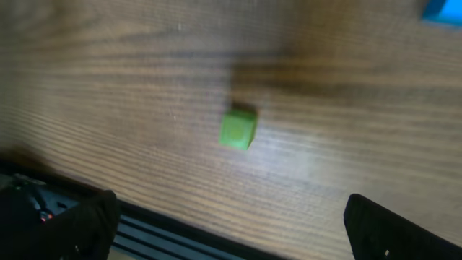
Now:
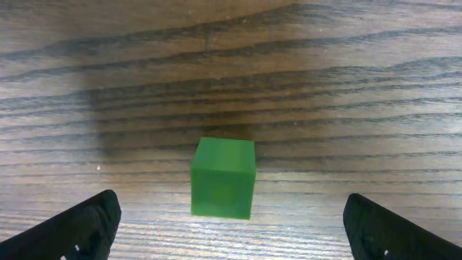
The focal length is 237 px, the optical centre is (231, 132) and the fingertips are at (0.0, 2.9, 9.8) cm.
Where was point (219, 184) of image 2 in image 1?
[234, 128]
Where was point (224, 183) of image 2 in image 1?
[237, 127]
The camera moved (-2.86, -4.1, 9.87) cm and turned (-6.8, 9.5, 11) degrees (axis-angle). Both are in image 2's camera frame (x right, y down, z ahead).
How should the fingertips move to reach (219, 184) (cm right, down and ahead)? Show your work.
In image 1: (234, 128)
Lens distortion: small
Corrected for the turn = (234, 128) rotated by (6.8, -9.5, -11) degrees = (191, 103)
Disparity in y = 103 − 184 = -81 px
Pixels from centre = 103 − 132 = -29 px
Depth = (focal length × move down − pixels from centre × move ahead) ÷ disparity = (237 × (-4.1) − (-29) × 9.87) ÷ (-81) = (-971.7 − (-286.23)) ÷ (-81) = -685.47 ÷ (-81) = 8.5 cm
Right of the camera = (x − centre x) × depth ÷ focal length = (219 − 231) × 8.5 ÷ 237 = -0.4 cm
Down from the camera = (y − centre y) × depth ÷ focal length = (184 − 132) × 8.5 ÷ 237 = 1.9 cm
From the fingertips = (right, down, depth) − fingertips = (-0.4, 1.9, 8.5) − (0.0, 2.9, 9.8) = (-0.4, -1.0, -1.3) cm
Between the fingers? maybe
